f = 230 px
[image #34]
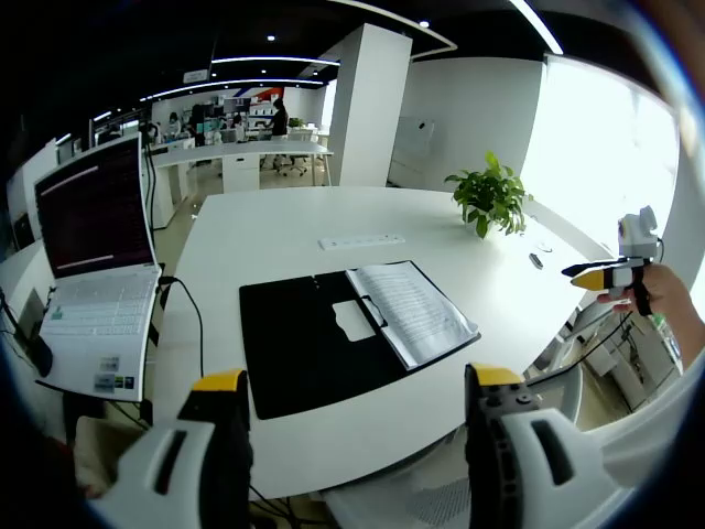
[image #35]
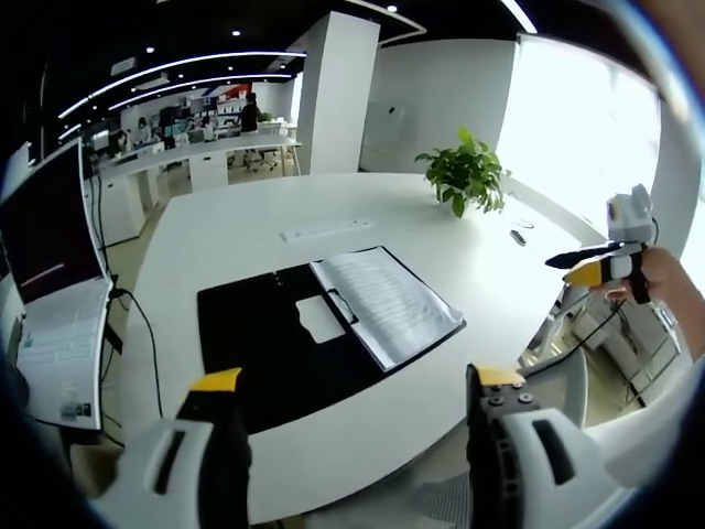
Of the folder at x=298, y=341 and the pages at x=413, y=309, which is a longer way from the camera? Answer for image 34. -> The pages, I'd say.
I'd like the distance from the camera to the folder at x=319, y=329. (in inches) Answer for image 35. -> I'd estimate 15.6 inches.
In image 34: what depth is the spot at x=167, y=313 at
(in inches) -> The camera is 15.3 inches from the spot at x=167, y=313.
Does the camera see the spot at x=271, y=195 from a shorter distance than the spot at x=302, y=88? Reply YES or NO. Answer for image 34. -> YES
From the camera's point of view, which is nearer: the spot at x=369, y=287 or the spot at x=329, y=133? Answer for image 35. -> The spot at x=369, y=287.
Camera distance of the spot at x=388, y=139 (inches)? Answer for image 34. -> The camera is 113.8 inches from the spot at x=388, y=139.
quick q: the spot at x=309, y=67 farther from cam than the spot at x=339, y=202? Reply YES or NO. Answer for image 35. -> YES
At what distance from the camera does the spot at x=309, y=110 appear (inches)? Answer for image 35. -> About 96.2 inches.
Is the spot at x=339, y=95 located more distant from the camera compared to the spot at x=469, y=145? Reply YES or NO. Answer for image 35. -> YES
